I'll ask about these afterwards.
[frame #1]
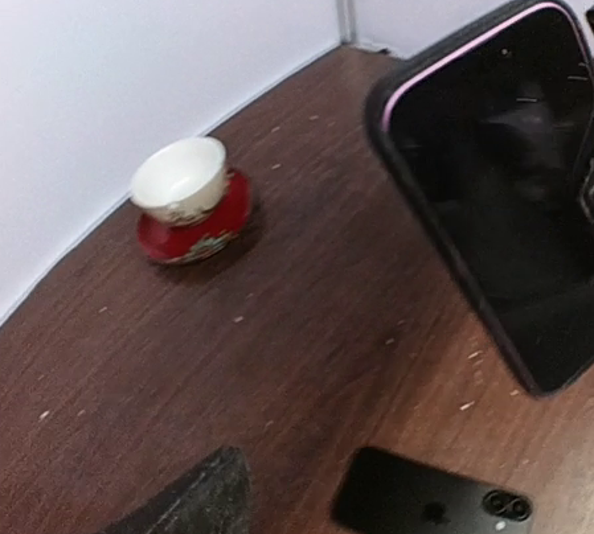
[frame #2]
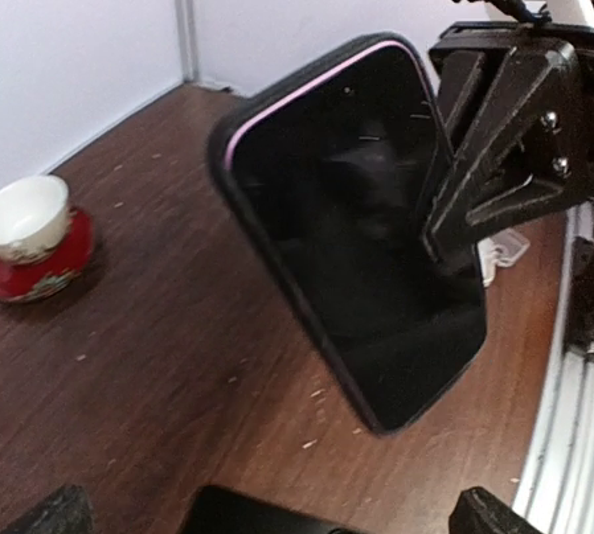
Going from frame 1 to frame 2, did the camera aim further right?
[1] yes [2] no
1
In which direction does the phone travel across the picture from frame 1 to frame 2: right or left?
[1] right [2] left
2
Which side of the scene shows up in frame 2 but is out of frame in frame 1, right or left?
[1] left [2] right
2
